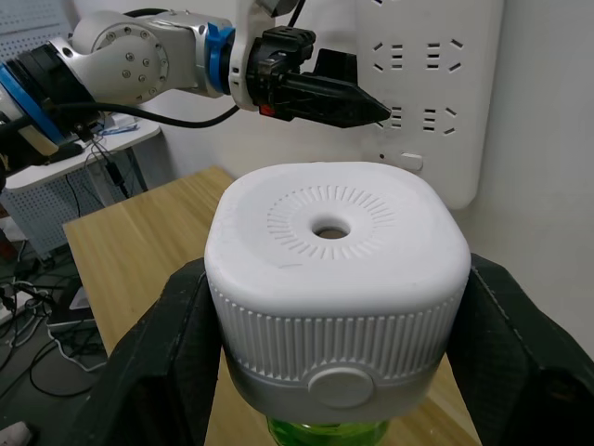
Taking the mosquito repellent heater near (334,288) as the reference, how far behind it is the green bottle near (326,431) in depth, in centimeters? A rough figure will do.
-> 2 centimetres
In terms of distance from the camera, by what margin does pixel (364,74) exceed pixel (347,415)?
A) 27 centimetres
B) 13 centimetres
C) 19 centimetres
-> C
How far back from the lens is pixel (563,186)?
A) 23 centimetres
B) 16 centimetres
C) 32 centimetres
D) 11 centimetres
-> A
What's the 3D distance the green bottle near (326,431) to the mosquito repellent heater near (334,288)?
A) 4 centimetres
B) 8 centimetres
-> A
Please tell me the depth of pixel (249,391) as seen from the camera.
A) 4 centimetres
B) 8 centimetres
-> B
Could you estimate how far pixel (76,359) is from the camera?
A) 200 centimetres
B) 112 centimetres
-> B
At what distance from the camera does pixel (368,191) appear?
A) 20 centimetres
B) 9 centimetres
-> B
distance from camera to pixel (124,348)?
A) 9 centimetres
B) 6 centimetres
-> B
